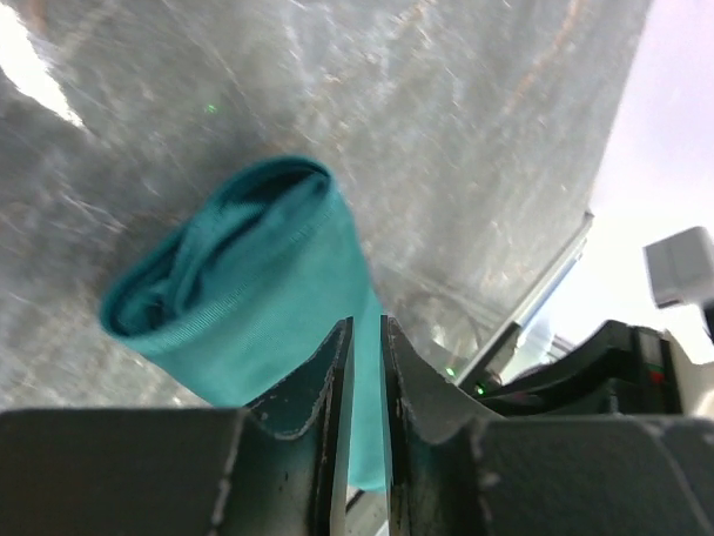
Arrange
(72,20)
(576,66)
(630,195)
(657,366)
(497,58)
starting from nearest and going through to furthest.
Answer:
(72,20), (657,366), (497,58), (576,66), (630,195)

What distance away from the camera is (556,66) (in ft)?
0.985

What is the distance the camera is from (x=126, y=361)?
0.496ft

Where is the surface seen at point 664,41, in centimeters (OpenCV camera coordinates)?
(29.3, -21.6, 42.5)

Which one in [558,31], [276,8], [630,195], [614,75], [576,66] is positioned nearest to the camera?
[276,8]

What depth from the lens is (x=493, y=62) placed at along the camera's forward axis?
23.8cm

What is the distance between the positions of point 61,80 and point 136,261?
0.053 metres

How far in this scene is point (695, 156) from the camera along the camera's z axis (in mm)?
472

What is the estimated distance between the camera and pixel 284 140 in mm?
158

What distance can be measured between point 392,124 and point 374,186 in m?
0.029

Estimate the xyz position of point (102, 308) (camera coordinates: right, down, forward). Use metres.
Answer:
(-0.072, 0.012, 0.132)

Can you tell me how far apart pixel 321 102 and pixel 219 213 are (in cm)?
5.4

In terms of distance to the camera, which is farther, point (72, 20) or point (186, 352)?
point (186, 352)

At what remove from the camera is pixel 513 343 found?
0.545 meters

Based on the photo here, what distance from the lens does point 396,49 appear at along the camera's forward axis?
17.9 centimetres

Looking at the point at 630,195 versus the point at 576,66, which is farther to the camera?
the point at 630,195

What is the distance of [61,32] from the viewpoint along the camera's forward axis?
9.9 centimetres

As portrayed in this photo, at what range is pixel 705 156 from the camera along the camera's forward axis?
0.466 m

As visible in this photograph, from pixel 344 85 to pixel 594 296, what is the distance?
66.2 cm

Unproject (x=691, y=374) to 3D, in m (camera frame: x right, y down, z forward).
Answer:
(0.137, 0.044, 0.182)

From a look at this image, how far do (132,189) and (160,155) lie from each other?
0.012 meters

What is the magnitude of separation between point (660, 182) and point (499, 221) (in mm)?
299
